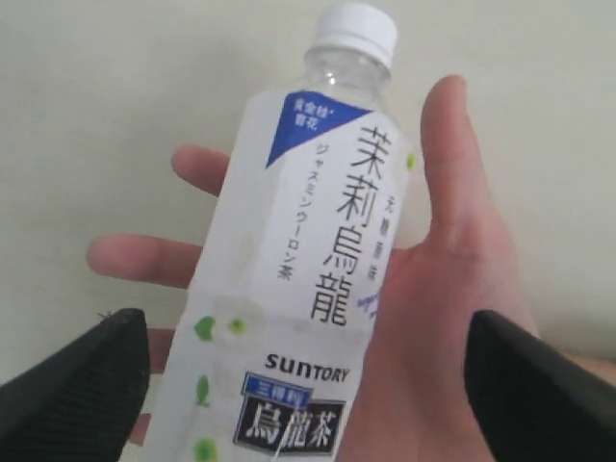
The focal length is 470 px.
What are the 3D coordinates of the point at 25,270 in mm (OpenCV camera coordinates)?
(-154, 32, 263)

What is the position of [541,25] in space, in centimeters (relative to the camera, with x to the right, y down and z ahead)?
(11.2, -8.9, 22.9)

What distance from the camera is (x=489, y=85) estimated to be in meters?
0.23

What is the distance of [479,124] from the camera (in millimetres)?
231

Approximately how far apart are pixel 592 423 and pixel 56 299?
259mm

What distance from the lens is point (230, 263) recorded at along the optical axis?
0.12m

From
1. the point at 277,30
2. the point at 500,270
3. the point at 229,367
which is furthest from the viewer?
the point at 277,30

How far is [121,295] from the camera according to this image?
253 millimetres

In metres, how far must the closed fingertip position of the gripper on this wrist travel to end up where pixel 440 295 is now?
0.05

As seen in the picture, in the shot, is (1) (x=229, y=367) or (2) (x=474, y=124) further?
(2) (x=474, y=124)

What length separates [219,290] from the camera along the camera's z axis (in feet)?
0.38

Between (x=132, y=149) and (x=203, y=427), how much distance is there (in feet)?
0.60

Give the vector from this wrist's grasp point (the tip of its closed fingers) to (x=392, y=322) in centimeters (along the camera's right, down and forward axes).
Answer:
(2.7, 0.3, 3.9)

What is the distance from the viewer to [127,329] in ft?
0.34

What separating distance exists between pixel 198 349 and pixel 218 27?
194 mm

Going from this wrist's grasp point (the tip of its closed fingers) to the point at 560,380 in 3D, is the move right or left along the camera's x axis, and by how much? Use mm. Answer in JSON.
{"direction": "right", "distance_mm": 43}

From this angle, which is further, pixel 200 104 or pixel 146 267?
pixel 200 104

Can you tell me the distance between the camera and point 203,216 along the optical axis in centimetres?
24.9

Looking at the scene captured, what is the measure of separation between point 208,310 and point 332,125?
55 mm

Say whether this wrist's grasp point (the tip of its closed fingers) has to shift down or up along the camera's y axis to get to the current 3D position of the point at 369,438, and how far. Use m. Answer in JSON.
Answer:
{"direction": "down", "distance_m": 0.038}

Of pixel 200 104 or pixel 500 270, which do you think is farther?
pixel 200 104

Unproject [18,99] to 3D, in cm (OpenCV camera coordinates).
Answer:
(-16.3, -6.4, 27.1)

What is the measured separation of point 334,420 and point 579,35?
0.696 ft

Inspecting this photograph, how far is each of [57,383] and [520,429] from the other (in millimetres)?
80

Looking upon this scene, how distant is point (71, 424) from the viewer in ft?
0.25

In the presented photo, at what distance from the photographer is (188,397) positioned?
0.369 feet

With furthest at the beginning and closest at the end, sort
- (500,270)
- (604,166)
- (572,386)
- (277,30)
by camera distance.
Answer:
(277,30)
(604,166)
(500,270)
(572,386)
